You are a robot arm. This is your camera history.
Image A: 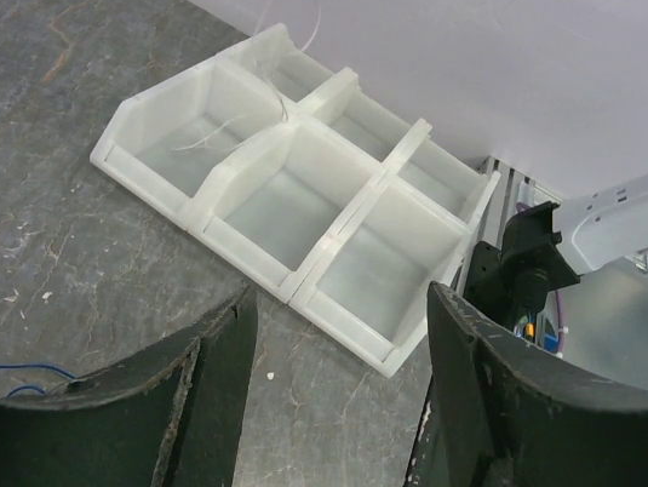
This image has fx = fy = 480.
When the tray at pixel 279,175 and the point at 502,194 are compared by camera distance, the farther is the point at 502,194.
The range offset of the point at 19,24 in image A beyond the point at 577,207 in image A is 134 millimetres.
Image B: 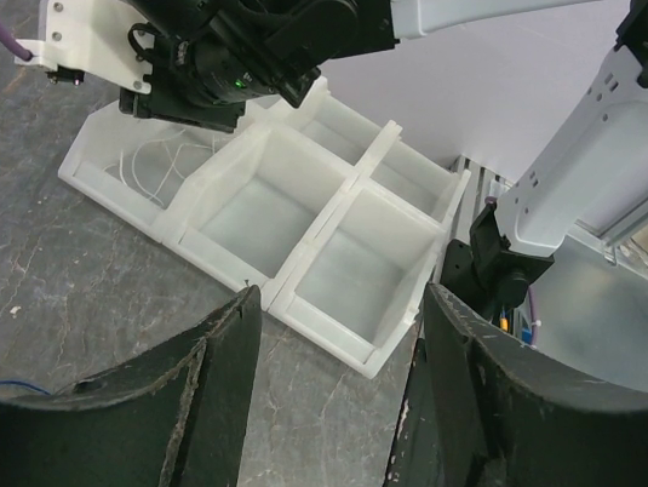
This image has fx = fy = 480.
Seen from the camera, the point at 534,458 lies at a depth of 62 millimetres.
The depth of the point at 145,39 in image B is 350 millimetres.
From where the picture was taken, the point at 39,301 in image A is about 409 millimetres away.
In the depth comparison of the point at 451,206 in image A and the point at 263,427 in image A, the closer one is the point at 263,427 in image A.
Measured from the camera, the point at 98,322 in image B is 424 millimetres away.
